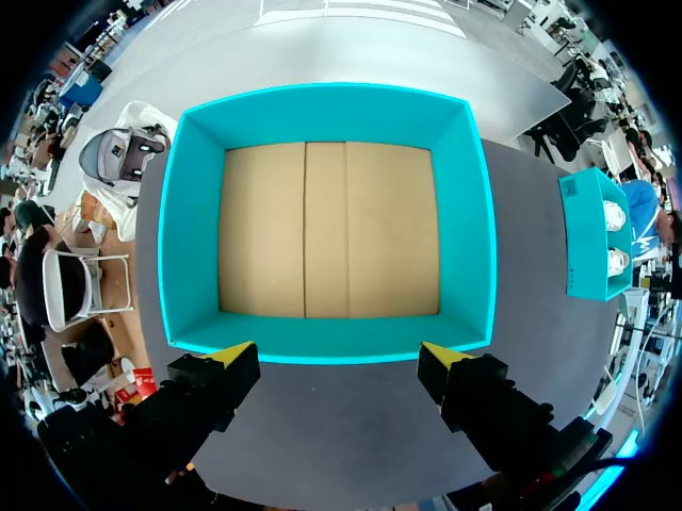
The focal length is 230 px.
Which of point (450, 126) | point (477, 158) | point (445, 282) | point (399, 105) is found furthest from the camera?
point (445, 282)

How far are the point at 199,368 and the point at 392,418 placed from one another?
1.346 feet

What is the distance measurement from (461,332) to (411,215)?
0.19 meters

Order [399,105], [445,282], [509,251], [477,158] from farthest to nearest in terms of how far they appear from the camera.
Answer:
[509,251] → [445,282] → [399,105] → [477,158]

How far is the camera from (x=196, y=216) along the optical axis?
0.875 ft

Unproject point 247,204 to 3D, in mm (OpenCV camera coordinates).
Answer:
(-144, -89, 330)

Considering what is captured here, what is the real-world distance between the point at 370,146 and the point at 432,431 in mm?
563

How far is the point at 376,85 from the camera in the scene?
193mm

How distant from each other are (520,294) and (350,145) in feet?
1.41

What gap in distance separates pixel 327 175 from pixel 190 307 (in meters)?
0.28

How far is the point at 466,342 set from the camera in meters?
0.20

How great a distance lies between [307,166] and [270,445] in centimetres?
54.4

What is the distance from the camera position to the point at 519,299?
0.34m

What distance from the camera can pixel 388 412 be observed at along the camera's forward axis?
0.34 m

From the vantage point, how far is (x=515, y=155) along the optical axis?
0.34m

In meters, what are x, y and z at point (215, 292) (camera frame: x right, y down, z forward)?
(-0.198, 0.050, 0.323)

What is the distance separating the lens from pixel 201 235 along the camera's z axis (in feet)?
0.93

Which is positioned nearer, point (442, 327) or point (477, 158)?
point (477, 158)

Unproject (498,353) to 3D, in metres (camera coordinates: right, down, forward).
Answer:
(0.322, 0.188, 0.342)

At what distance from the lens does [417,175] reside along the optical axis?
331 millimetres

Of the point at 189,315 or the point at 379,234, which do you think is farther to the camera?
the point at 379,234

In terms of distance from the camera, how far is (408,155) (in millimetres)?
331

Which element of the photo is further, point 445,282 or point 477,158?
point 445,282
